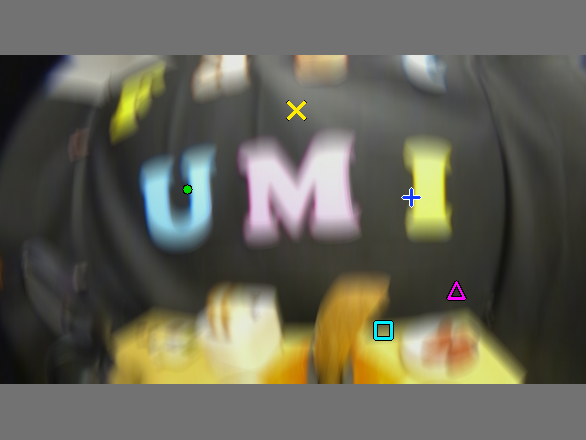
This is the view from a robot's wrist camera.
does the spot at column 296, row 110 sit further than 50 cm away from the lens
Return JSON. {"result": true}
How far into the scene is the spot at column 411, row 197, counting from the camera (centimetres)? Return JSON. {"result_cm": 67.0}
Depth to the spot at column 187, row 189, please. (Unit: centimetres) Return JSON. {"result_cm": 75.5}
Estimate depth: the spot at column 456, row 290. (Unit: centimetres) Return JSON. {"result_cm": 64.9}
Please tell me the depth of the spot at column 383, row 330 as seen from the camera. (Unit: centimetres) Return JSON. {"result_cm": 68.5}
